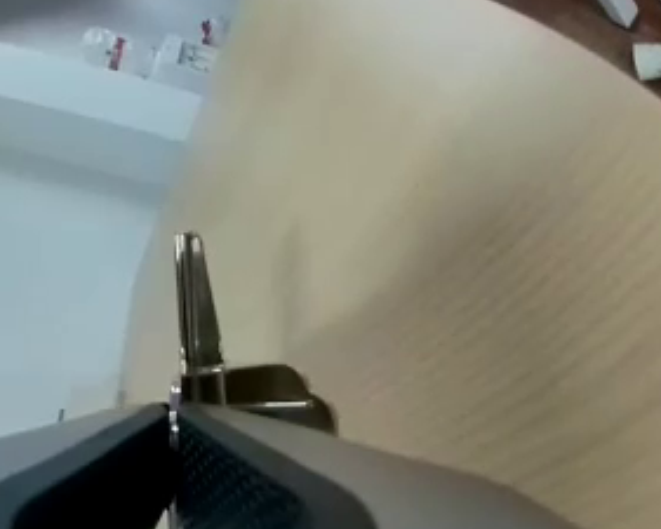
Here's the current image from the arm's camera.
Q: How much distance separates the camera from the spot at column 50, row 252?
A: Along the camera's viewing axis, the spot at column 50, row 252 is 80.6cm out.
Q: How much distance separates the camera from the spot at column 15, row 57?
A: Along the camera's viewing axis, the spot at column 15, row 57 is 86.1cm out.
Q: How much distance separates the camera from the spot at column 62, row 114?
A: Along the camera's viewing axis, the spot at column 62, row 114 is 87.3cm out.
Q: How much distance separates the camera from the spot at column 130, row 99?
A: Along the camera's viewing axis, the spot at column 130, row 99 is 110.6cm out.
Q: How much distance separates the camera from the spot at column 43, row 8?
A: Along the camera's viewing axis, the spot at column 43, row 8 is 149.0cm out.
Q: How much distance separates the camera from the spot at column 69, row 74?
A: Along the camera's viewing axis, the spot at column 69, row 74 is 99.2cm out.
